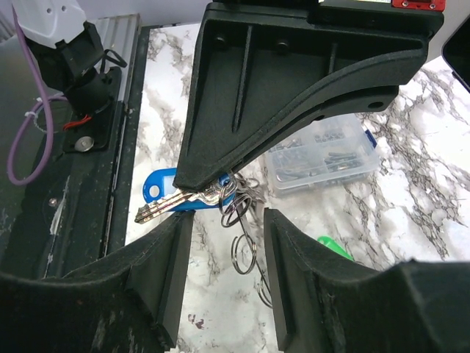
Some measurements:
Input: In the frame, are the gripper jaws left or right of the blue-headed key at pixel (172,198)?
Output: right
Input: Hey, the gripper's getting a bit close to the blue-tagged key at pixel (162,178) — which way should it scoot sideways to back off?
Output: right
